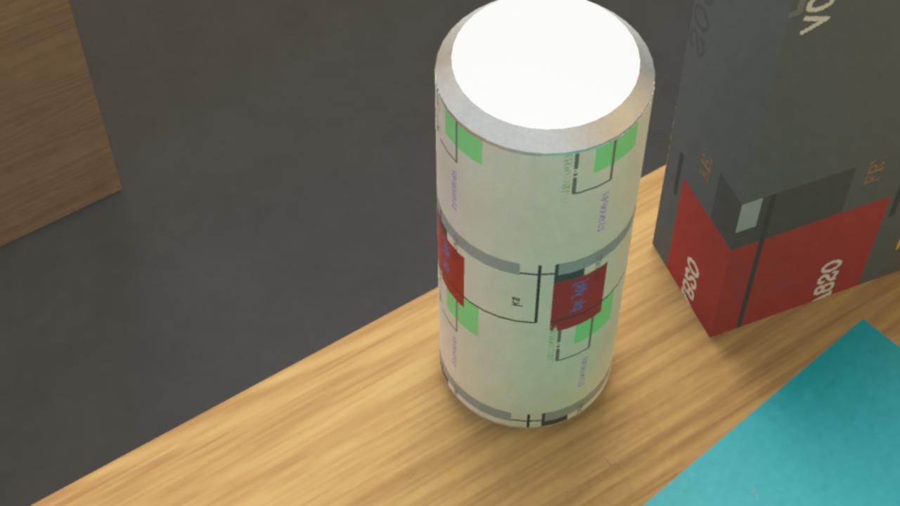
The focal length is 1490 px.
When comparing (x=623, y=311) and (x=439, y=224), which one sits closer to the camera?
(x=439, y=224)

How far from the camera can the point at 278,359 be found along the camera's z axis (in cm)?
155.3

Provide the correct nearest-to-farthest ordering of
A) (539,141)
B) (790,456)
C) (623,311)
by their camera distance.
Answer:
(539,141), (790,456), (623,311)

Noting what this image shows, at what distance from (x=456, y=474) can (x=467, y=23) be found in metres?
0.144

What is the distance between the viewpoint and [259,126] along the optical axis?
174.7 cm

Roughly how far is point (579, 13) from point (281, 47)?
148.8 centimetres

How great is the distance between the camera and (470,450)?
0.446 meters

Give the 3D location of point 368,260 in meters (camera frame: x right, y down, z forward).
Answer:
(-0.089, 0.008, 1.629)

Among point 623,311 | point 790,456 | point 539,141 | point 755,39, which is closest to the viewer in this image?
point 539,141

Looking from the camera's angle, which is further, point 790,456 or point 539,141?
point 790,456

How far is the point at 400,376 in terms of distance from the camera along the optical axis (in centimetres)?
46.2

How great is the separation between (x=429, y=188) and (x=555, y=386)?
1.267m

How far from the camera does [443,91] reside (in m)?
0.356

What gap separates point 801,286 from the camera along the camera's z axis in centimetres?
46.6

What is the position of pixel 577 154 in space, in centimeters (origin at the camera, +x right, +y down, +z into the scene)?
(3.0, -2.3, 34.6)

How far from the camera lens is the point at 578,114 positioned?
1.138ft

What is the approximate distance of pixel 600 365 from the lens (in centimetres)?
43.6

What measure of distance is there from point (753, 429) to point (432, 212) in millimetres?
1228

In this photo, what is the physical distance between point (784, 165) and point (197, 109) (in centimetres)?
141.7

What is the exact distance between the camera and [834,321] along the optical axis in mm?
473

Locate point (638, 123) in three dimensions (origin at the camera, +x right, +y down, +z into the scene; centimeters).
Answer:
(4.4, -3.1, 35.3)

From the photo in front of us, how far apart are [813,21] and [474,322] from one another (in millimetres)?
121

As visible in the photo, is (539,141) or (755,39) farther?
(755,39)
